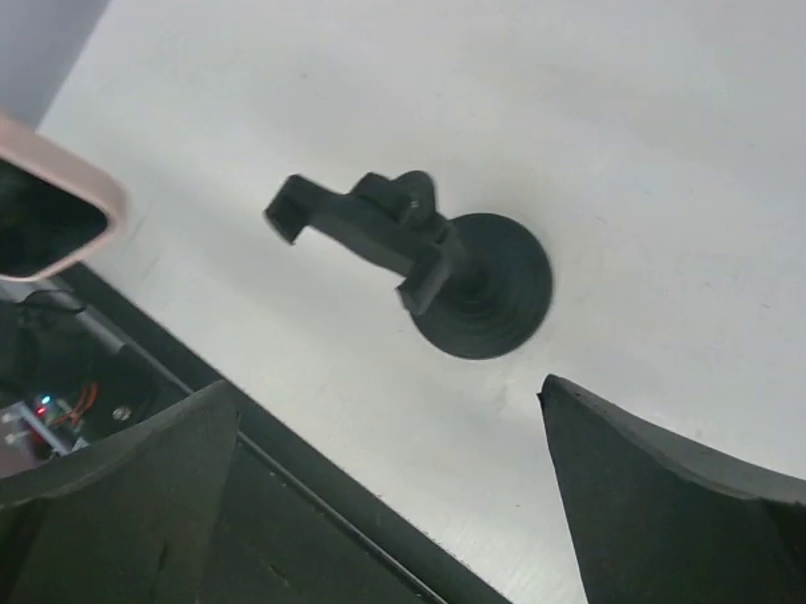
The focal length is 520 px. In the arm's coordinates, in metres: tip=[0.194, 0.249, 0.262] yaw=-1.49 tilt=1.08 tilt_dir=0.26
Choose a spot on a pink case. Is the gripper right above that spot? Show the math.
Pink case: at (2, 136)
Going straight down, the gripper lands at: (501, 406)
Gap right in the image ~ -0.085 m
Gap up in the image ~ 0.063 m
Image right, in the arm's axes = (cos(yaw), sin(yaw)) = (cos(-1.49), sin(-1.49)) = (0.081, -0.997)
Image up, in the arm's axes = (-sin(yaw), cos(yaw)) = (0.997, 0.081)
Move = gap right * image right + gap up * image up = -0.085 * (0.081, -0.997) + 0.063 * (0.997, 0.081) = (0.056, 0.090) m
Goal = tip + move = (0.194, 0.249) + (0.056, 0.090) = (0.250, 0.339) m
Distance to move = sqrt(0.056**2 + 0.090**2) = 0.106 m
Lined up (within 0.02 m)? 0.106 >= 0.02, so no
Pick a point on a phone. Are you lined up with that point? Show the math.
Phone: at (40, 207)
Going straight down, the gripper lands at: (501, 406)
Gap right in the image ~ -0.095 m
Gap up in the image ~ 0.053 m
Image right, in the arm's axes = (cos(yaw), sin(yaw)) = (cos(-1.49), sin(-1.49)) = (0.081, -0.997)
Image up, in the arm's axes = (-sin(yaw), cos(yaw)) = (0.997, 0.081)
Move = gap right * image right + gap up * image up = -0.095 * (0.081, -0.997) + 0.053 * (0.997, 0.081) = (0.045, 0.099) m
Goal = tip + move = (0.194, 0.249) + (0.045, 0.099) = (0.239, 0.348) m
Distance to move = sqrt(0.045**2 + 0.099**2) = 0.109 m
Lined up (within 0.02 m)? 0.109 >= 0.02, so no
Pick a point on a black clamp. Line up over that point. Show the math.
Black clamp: at (477, 287)
Going straight down, the gripper lands at: (501, 406)
Gap right in the image ~ -0.013 m
Gap up in the image ~ 0.086 m
Image right, in the arm's axes = (cos(yaw), sin(yaw)) = (cos(-1.49), sin(-1.49)) = (0.081, -0.997)
Image up, in the arm's axes = (-sin(yaw), cos(yaw)) = (0.997, 0.081)
Move = gap right * image right + gap up * image up = -0.013 * (0.081, -0.997) + 0.086 * (0.997, 0.081) = (0.085, 0.020) m
Goal = tip + move = (0.194, 0.249) + (0.085, 0.020) = (0.279, 0.269) m
Distance to move = sqrt(0.085**2 + 0.020**2) = 0.087 m
Already lined up (within 0.02 m)? 0.087 >= 0.02, so no
